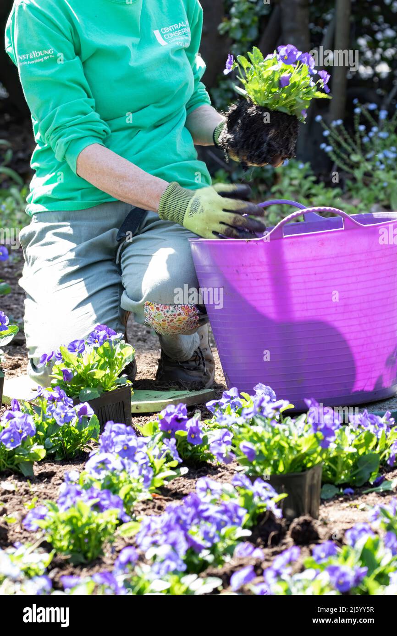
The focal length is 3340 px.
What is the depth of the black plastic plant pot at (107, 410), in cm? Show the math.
Opposite edges: (88, 403), (131, 396)
Actual span ≈ 8.6 cm
Span in the image = √((131 - 88)² + (403 - 396)²) = 44 px
Distance from the camera = focal length · actual span / span in the image = 3340 · 8.6 / 44 = 652.8 cm
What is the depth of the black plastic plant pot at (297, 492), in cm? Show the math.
Opposite edges: (266, 481), (321, 481)
Actual span ≈ 10.2 cm
Span in the image = 321 - 266 = 55 px
Distance from the camera = focal length · actual span / span in the image = 3340 · 10.2 / 55 = 619.4 cm
